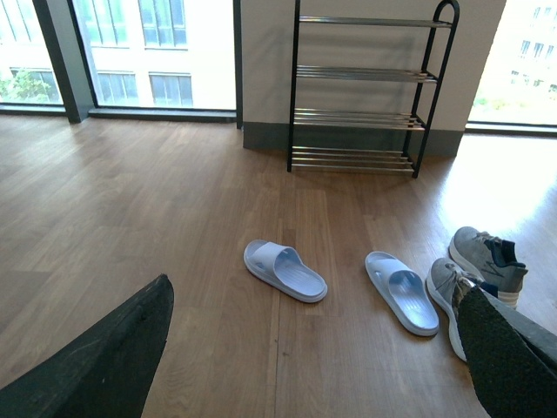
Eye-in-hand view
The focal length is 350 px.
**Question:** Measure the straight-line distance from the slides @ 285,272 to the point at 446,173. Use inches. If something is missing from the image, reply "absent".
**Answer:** 35.1 inches

